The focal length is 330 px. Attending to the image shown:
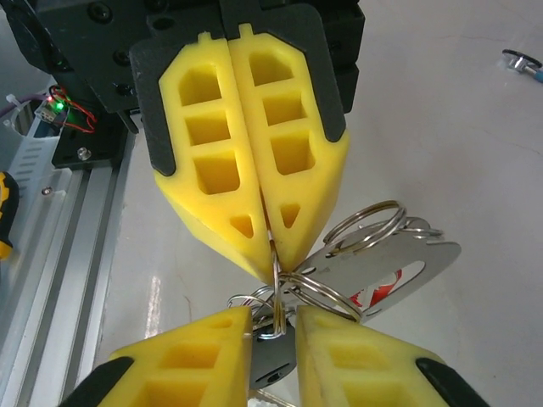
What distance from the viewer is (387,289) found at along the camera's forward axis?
0.119 metres

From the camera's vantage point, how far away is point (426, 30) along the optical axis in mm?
467

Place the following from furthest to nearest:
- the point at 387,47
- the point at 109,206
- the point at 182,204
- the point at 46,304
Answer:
1. the point at 387,47
2. the point at 109,206
3. the point at 46,304
4. the point at 182,204

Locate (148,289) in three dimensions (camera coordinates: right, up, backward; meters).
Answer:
(-0.096, -0.068, -0.263)

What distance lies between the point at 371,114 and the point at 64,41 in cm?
32.5

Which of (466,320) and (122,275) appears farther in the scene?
(122,275)

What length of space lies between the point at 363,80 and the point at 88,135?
0.322m

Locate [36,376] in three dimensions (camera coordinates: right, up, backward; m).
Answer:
(-0.163, -0.120, -0.230)

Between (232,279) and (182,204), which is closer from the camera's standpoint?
(182,204)

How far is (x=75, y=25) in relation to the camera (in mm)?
98

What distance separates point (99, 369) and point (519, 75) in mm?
507

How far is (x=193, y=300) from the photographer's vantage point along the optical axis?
25.5 centimetres

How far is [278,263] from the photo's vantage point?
0.084 metres

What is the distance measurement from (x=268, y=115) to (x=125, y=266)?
0.764ft

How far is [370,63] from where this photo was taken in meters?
0.426

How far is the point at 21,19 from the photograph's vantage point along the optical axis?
0.271 meters

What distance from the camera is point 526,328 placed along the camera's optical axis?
233 mm

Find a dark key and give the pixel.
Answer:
[273, 369]

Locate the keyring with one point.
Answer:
(399, 255)
